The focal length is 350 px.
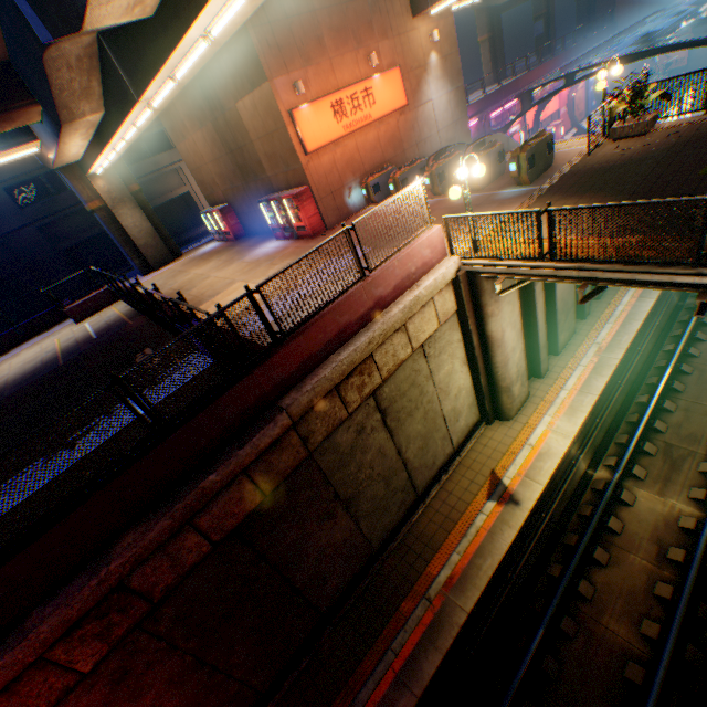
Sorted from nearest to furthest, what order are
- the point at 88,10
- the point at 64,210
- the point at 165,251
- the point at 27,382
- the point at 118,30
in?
the point at 88,10
the point at 118,30
the point at 27,382
the point at 165,251
the point at 64,210

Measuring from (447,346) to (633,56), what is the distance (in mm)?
23160

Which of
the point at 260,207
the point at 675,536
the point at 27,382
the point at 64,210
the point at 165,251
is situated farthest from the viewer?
the point at 64,210

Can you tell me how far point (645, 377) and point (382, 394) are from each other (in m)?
11.1

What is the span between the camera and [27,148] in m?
16.1

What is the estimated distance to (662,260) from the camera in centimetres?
636

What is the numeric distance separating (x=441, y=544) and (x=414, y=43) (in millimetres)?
21562

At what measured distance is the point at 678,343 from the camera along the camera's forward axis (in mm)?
13641

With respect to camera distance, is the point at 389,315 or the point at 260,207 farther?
the point at 260,207

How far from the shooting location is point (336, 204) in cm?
1622

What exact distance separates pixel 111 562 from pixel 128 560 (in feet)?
0.77

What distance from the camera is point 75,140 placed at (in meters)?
14.3

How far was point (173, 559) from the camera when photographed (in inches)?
240

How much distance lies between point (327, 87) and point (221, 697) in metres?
19.8

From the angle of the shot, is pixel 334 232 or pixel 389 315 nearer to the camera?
pixel 389 315

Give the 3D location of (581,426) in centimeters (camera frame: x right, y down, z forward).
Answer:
(737, 237, 1141)

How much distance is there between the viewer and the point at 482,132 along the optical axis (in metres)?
28.6

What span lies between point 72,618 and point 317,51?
60.4ft

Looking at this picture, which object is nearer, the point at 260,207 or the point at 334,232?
the point at 334,232

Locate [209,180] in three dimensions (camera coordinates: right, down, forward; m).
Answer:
(-8.79, -10.54, 21.55)

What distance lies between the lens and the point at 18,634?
4.84 metres

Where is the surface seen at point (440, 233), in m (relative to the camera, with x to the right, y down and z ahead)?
(2.23, -3.08, 9.09)

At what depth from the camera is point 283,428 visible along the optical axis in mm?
6773
